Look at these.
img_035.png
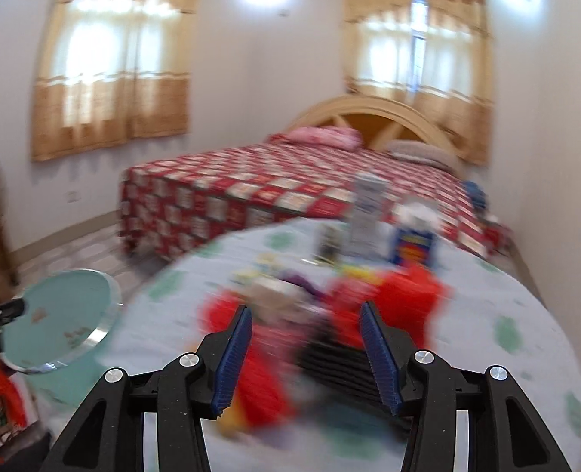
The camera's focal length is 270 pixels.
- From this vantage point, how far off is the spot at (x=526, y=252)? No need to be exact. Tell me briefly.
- Close to 1.5 m.
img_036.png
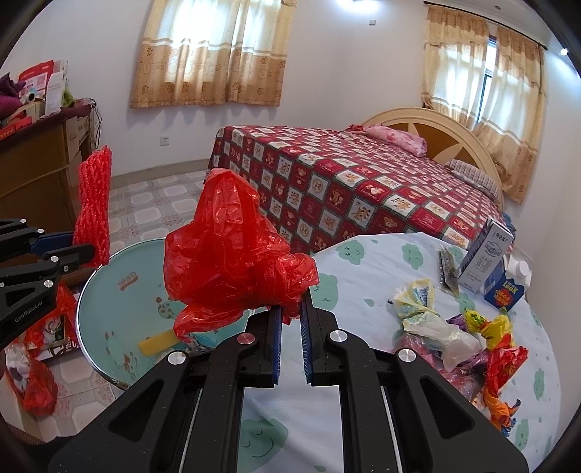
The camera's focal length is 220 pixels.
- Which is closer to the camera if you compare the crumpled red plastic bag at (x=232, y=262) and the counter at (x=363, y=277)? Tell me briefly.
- the crumpled red plastic bag
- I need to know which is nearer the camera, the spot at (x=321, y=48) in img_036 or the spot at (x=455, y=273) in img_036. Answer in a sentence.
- The spot at (x=455, y=273) in img_036 is the nearer one.
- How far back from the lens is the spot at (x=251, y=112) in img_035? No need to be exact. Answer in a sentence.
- That's 3.1 m.
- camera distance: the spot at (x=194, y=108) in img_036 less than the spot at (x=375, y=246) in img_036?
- no
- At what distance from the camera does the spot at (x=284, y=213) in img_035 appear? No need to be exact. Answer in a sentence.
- The spot at (x=284, y=213) in img_035 sits about 0.7 m away.
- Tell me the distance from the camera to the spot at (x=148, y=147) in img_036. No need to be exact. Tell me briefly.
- Around 1.6 m.
